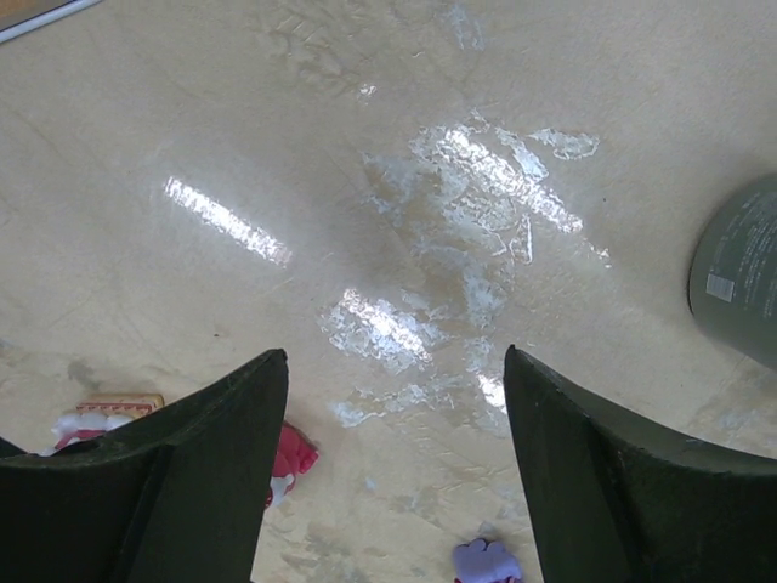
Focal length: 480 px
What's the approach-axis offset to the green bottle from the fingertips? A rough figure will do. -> 55 mm
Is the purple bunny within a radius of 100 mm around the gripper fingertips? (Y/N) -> N
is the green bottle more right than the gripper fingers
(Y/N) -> Y
